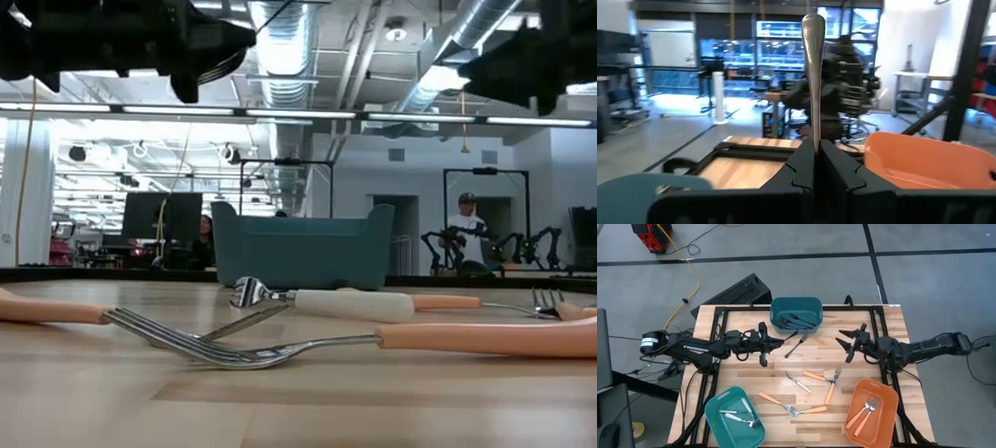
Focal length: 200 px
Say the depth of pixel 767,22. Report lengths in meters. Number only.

4.30

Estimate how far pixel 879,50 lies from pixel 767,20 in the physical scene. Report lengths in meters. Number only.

2.44

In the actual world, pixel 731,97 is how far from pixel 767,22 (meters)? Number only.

1.85

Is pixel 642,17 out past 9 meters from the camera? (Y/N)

N.

